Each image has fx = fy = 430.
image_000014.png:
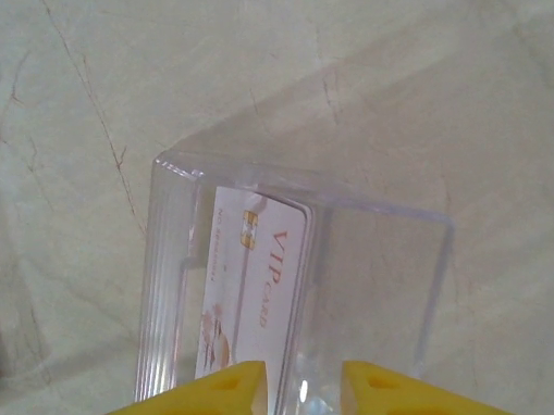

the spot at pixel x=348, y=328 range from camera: 0.178 metres
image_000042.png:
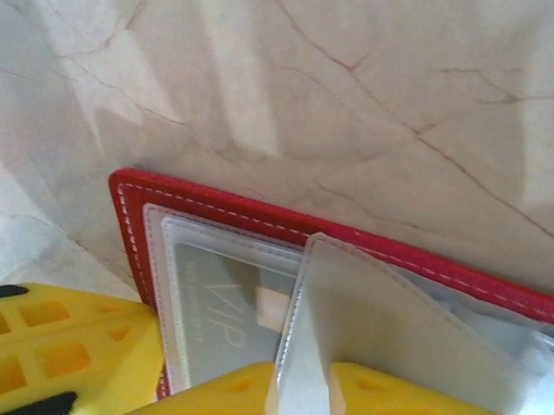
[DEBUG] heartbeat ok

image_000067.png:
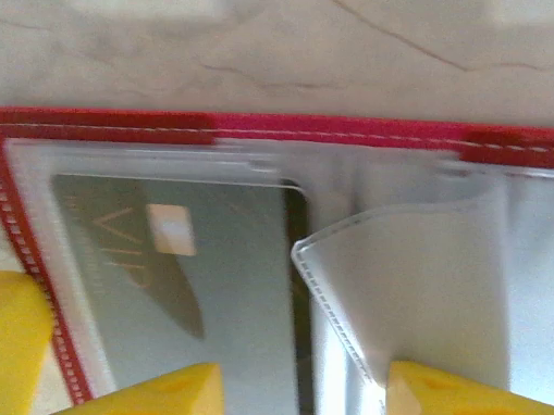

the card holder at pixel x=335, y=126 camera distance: 0.073 metres
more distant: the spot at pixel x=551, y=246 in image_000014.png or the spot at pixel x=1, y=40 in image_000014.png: the spot at pixel x=551, y=246 in image_000014.png
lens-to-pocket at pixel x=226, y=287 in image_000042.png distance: 0.101 metres
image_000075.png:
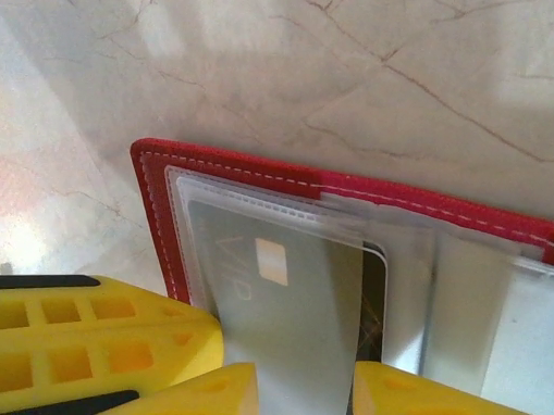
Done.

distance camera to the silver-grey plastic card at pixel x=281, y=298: 0.100 metres
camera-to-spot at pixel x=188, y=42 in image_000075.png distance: 0.103 metres
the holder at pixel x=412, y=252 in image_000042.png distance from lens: 0.075 metres
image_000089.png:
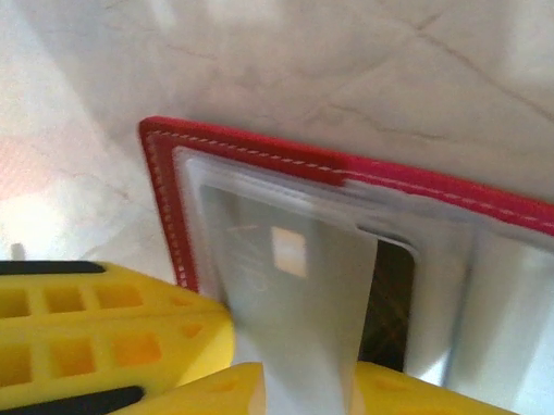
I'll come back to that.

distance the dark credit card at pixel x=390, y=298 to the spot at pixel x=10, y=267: 0.089 metres
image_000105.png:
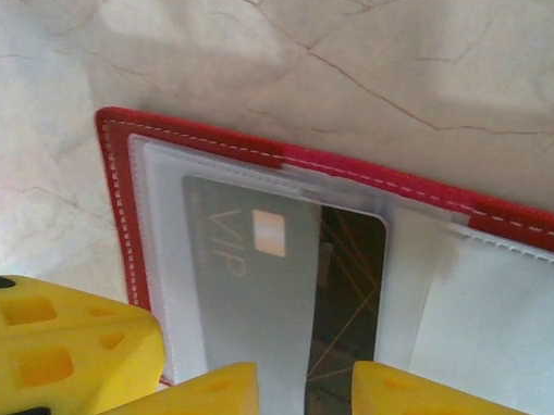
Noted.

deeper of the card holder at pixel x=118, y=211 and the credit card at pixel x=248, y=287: the card holder
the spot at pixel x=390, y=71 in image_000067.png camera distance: 0.067 metres
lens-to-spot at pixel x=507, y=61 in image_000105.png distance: 0.069 metres
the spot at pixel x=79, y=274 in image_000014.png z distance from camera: 0.161 metres
